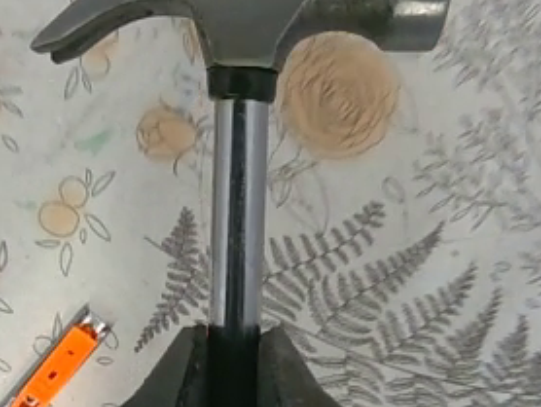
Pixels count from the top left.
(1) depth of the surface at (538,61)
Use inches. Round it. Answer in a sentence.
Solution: The estimated depth of the surface at (538,61) from the camera is 10 in.
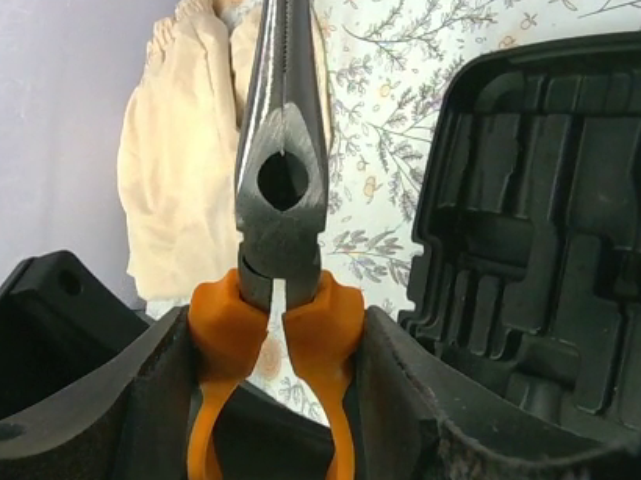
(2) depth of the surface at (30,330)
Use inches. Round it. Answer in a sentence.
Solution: The estimated depth of the surface at (30,330) from the camera is 7 in.
